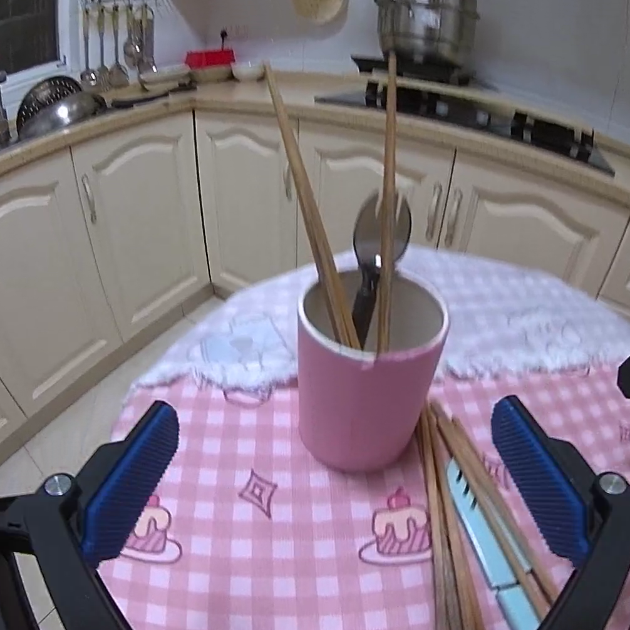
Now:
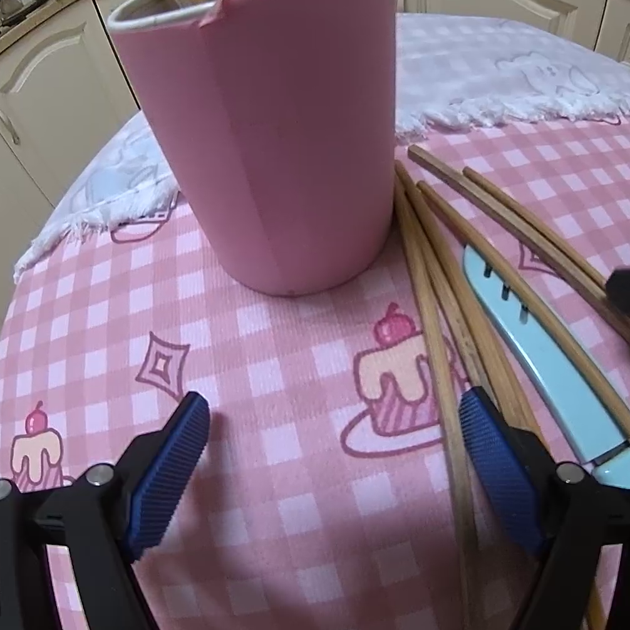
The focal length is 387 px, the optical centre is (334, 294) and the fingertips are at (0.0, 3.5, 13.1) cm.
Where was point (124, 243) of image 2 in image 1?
[235, 404]
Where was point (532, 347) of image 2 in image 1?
[473, 523]
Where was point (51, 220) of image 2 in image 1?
[168, 357]
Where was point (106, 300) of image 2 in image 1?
[219, 439]
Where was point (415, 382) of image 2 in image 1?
[404, 531]
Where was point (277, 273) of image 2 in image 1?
[340, 458]
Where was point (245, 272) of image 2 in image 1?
[320, 452]
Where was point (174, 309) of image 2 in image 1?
[269, 459]
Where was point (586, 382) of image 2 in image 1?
[500, 546]
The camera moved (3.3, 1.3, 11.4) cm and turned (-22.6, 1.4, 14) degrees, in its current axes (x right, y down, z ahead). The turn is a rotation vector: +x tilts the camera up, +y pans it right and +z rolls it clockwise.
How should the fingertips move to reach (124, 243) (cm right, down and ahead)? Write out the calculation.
Match in image 1: (235, 404)
Lens distortion: too large to triangulate
Estimated depth ≈ 17.2 cm
Right of the camera ≈ -10.5 cm
Down from the camera ≈ -2.5 cm
Offset = (right, down, depth) - fingertips = (-10.5, -2.5, 17.2) - (0.0, 3.5, 13.1) = (-10.5, -6.0, 4.1) cm
Between the fingers? no
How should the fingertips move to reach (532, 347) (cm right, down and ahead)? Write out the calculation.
Match in image 1: (473, 523)
Lens distortion: too large to triangulate
Estimated depth ≈ 12.3 cm
Right of the camera ≈ 7.0 cm
Down from the camera ≈ 1.9 cm
Offset = (right, down, depth) - fingertips = (7.0, 1.9, 12.3) - (0.0, 3.5, 13.1) = (7.0, -1.6, -0.8) cm
Between the fingers? no
